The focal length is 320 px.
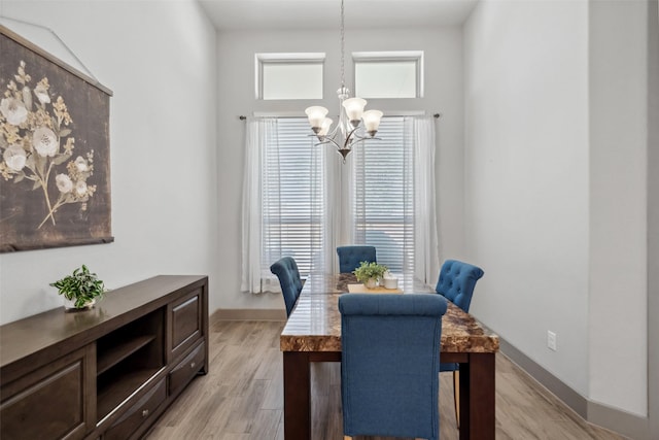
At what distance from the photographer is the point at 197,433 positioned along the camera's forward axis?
6.33 ft

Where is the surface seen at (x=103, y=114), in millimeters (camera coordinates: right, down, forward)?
(-1507, -700, 2119)

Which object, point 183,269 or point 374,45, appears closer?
point 183,269

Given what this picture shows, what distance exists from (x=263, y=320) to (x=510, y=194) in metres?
3.19

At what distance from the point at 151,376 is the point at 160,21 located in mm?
2903

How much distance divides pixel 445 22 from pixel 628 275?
3518mm

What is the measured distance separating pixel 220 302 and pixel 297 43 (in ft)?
11.5

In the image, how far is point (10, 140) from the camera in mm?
1480

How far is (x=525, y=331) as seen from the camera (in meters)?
2.71

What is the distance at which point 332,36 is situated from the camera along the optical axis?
4.08 m

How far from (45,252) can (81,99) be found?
94 cm

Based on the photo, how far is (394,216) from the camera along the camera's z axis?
4074 millimetres

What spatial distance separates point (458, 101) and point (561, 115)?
1.96 meters

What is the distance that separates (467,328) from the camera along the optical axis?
1.54 metres

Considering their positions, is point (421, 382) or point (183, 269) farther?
point (183, 269)

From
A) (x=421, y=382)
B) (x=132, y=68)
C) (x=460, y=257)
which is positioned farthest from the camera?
(x=460, y=257)

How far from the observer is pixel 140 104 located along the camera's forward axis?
2.55 metres

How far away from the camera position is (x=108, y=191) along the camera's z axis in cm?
215

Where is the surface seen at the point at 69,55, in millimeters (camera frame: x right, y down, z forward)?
(-1527, -967, 1866)

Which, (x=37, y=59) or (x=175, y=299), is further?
(x=175, y=299)

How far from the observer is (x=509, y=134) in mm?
3012

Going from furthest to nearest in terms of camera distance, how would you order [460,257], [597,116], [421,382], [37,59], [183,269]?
1. [460,257]
2. [183,269]
3. [597,116]
4. [37,59]
5. [421,382]

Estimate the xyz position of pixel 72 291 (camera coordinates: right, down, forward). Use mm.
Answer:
(-1316, 364, 1628)
